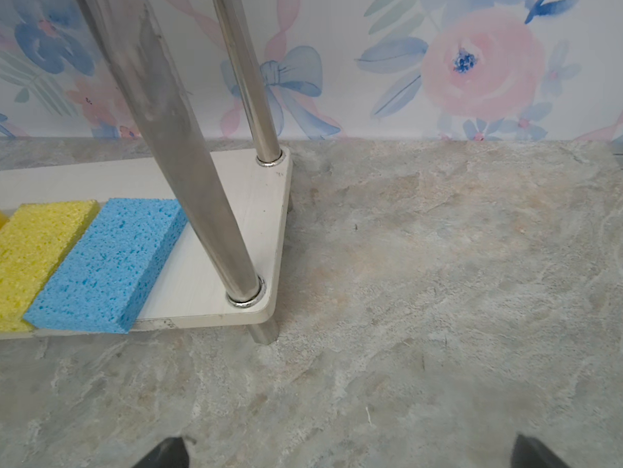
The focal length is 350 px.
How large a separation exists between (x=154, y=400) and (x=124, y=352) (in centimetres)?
6.1

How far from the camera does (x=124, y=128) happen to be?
620 millimetres

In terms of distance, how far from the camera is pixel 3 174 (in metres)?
0.439

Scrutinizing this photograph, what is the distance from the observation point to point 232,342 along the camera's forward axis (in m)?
0.321

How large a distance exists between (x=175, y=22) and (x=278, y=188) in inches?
11.27

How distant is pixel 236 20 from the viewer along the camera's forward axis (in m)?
0.291

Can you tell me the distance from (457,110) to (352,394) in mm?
378

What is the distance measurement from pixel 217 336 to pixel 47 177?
0.876 feet

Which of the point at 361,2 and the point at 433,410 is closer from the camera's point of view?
the point at 433,410

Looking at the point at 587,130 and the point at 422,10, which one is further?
the point at 587,130

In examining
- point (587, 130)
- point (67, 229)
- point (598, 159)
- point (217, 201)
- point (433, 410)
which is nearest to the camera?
point (217, 201)

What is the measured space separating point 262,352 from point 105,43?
23.6 cm

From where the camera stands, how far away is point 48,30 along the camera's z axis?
0.533m

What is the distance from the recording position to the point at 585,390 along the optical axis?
0.780 ft

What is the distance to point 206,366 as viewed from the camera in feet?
1.017

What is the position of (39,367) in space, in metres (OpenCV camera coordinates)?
(-0.248, 0.117, 0.340)

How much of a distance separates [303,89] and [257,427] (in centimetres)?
40.4

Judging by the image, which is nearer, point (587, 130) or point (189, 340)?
point (189, 340)

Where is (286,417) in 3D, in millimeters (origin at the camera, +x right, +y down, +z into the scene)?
(-20, 136, 269)

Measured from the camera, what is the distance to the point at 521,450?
3.15 inches

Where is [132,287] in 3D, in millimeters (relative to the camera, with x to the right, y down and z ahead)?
(-132, 39, 273)

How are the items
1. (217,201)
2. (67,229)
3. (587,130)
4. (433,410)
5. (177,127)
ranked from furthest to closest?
(587,130)
(67,229)
(433,410)
(217,201)
(177,127)

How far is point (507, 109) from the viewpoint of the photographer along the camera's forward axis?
445 millimetres
